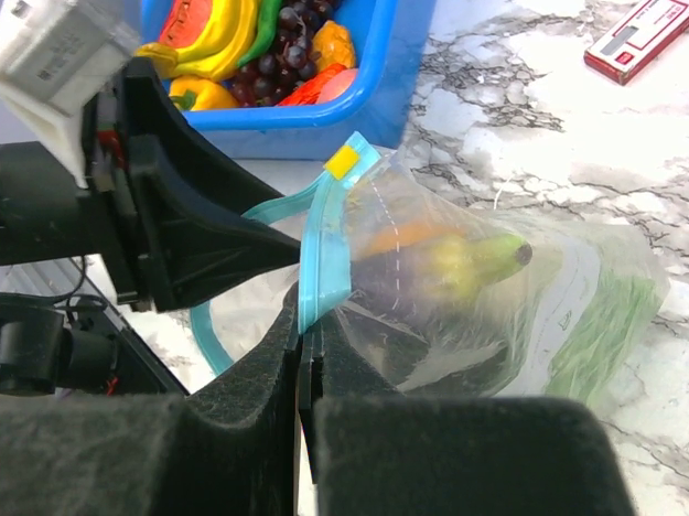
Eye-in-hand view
Q: Should the TCP slide left or right to align with the small red-and-white box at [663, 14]?
A: Right
Q: Depth of the small red-and-white box from the viewer?
A: Approximately 35.0 centimetres
